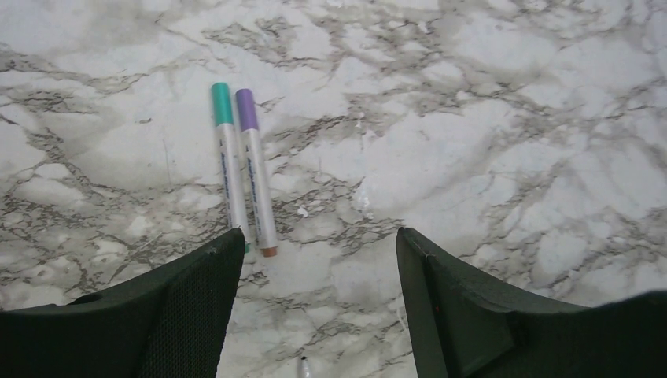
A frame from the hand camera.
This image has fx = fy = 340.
[request] Were the pale purple cap at (247, 109) dragged directly away from the gripper, would it drift left or right in this view?
[reply] Left
[request] If the teal cap at (222, 103) were pushed directly away from the centre of the photo, which way would it move in the image, left or right?
[reply] Left
[request] Would a gripper entering from the left border of the photo reach the teal cap at (222, 103) sooner than one entering from the right border?
[reply] Yes
